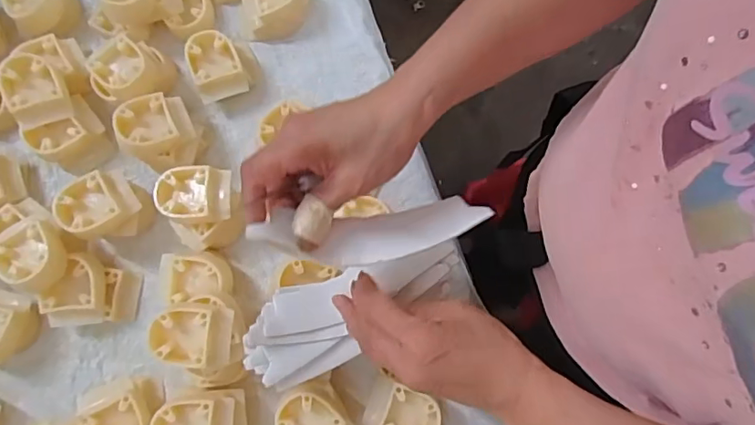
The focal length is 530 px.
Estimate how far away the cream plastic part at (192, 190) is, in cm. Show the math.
Opposite edges: (153, 194), (231, 194)
Real span ≈ 6.8 cm
Span in the image = 231 - 153 = 78 px
Depth = focal length * real span / span in the image = 530 * 6.8 / 78 = 46.2 cm
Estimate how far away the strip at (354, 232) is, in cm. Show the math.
Opposite edges: (245, 232), (492, 215)
Real span ≈ 15.7 cm
Span in the image = sqrt((492 - 245)^2 + (232 - 215)^2) = 248 px
Depth = focal length * real span / span in the image = 530 * 15.7 / 248 = 33.6 cm
